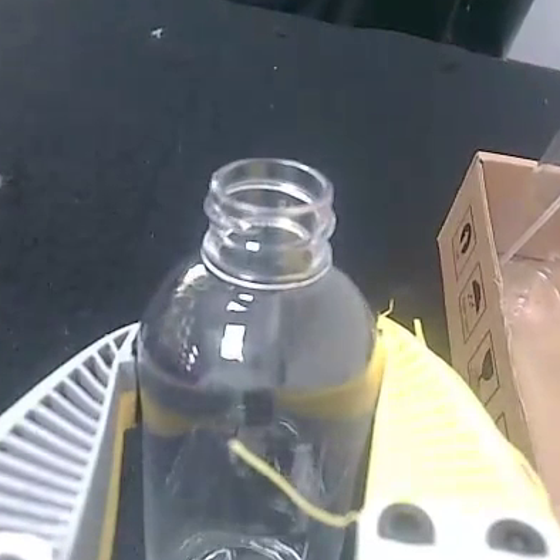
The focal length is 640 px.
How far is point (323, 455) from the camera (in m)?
0.106
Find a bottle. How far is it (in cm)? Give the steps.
Position in the image: (256, 336)
Endpoints: (138, 363), (378, 363)
Apparent size = 378 - 138 = 240 px
True size ~ 4.1 cm
Depth = focal length * true size / apparent size = 640 * 4.1 / 240 = 10.9 cm
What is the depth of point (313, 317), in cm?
10.4
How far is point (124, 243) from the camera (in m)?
0.283
